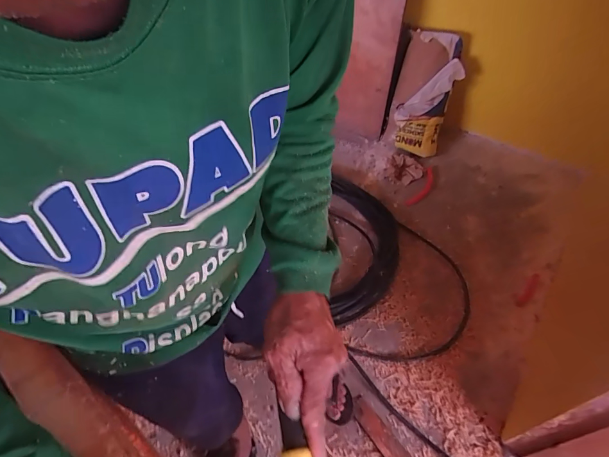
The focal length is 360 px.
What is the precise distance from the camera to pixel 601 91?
39.95 inches

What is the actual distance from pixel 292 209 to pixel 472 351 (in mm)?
1110

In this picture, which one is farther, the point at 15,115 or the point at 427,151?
the point at 427,151

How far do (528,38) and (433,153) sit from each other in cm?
56.5

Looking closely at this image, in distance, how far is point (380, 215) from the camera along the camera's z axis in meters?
1.518

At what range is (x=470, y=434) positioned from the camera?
0.996m

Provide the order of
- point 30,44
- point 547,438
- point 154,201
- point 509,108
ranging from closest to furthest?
point 30,44 < point 154,201 < point 547,438 < point 509,108

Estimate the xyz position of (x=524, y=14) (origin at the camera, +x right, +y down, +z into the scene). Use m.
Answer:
(0.747, -0.726, 1.210)

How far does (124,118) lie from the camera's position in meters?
0.191

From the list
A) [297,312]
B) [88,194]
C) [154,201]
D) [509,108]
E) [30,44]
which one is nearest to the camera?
[30,44]

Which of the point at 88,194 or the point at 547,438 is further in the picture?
the point at 547,438

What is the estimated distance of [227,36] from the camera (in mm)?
201

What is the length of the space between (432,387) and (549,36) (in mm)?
1179

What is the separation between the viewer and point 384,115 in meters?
1.702

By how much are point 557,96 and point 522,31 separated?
262 mm

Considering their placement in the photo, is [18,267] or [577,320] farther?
[577,320]

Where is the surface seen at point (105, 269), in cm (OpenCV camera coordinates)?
(-13.2, 2.7, 24.1)

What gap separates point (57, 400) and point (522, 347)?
1239 mm

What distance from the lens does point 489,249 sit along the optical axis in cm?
139.5

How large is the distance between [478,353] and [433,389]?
0.750 ft

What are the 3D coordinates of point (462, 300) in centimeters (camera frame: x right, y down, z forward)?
(55.0, 24.8, 124.4)

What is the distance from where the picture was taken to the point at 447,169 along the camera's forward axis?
1.646 m

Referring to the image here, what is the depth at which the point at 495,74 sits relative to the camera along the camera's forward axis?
140.8 cm
